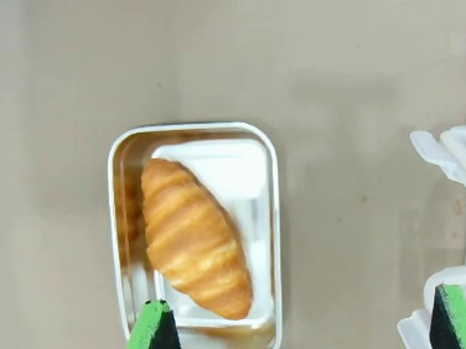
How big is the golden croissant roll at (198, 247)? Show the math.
True size: about 13.0 cm
Opposite edges: (141, 186), (251, 304)
Apparent size = sqrt((251 - 141)^2 + (304 - 186)^2) = 161 px
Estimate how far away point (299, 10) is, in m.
0.343
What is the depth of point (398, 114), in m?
0.350
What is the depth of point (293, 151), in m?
0.360
